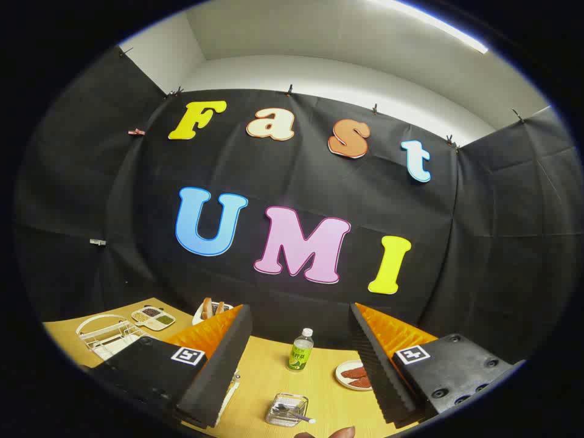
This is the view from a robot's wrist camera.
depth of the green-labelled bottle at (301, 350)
0.437 m.

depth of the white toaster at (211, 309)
0.524 m.

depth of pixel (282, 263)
0.762 m.

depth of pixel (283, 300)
0.742 m.

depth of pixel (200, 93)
0.866 m.

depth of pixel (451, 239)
0.786 m.

